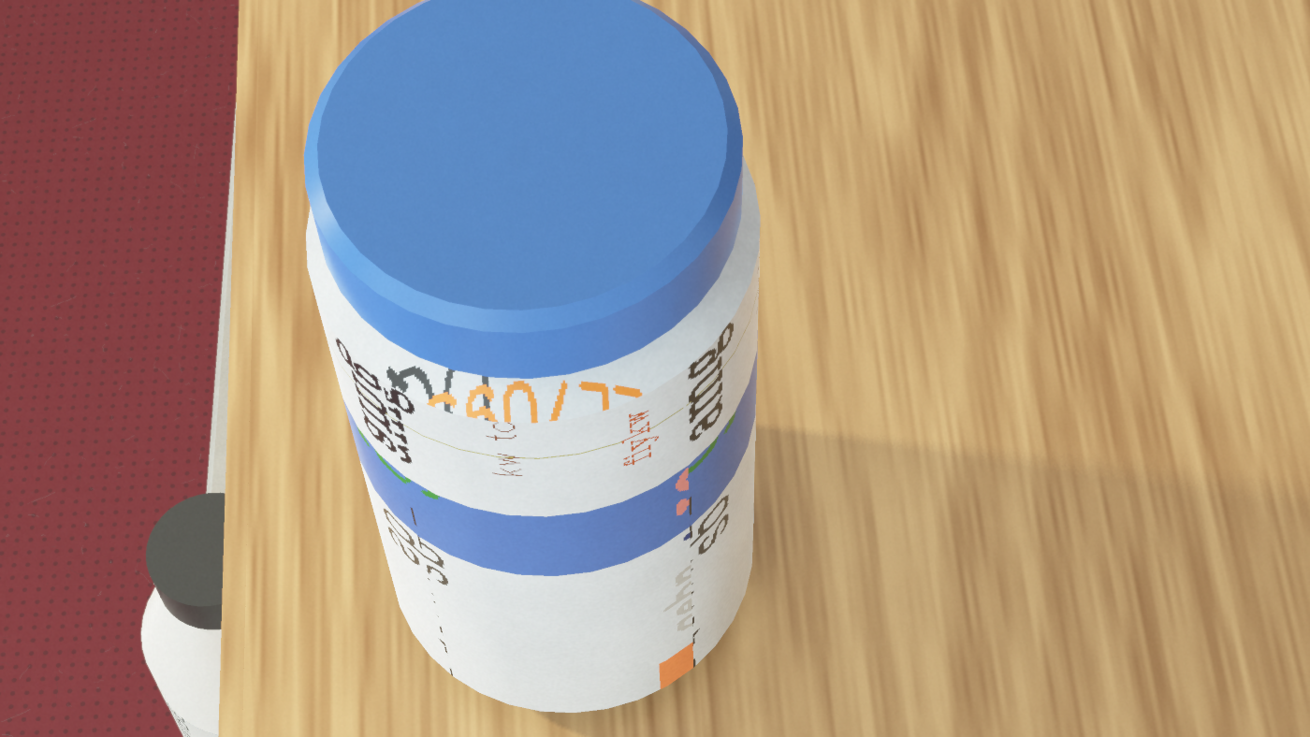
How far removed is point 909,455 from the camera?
416mm

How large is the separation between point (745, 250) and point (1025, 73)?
16.0 centimetres

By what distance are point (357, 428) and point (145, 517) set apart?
56.78 inches

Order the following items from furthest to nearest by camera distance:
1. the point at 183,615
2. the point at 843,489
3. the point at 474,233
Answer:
the point at 183,615
the point at 843,489
the point at 474,233

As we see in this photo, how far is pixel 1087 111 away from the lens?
1.489 ft

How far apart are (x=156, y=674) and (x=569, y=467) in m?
0.300

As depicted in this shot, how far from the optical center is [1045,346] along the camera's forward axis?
0.427 meters

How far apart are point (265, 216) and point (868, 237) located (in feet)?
0.371

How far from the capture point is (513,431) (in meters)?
0.307

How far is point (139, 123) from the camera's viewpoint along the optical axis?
1922 mm

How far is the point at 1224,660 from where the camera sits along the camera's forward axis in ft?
1.295

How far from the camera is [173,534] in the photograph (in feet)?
1.843

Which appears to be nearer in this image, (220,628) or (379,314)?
(379,314)

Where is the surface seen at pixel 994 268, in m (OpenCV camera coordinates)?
(0.062, -0.018, 0.436)

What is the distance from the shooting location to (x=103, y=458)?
5.782ft

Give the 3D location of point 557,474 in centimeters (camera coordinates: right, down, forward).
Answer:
(-1.3, 1.4, 31.7)

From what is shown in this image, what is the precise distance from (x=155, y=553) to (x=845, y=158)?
0.677 ft

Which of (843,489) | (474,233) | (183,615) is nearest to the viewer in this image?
(474,233)

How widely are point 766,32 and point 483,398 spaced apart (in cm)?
18.1

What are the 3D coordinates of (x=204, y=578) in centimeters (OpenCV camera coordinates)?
(-10.5, 4.9, 55.5)

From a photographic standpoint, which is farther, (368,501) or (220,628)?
(220,628)

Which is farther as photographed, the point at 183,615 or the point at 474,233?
the point at 183,615

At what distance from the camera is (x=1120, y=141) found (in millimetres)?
450
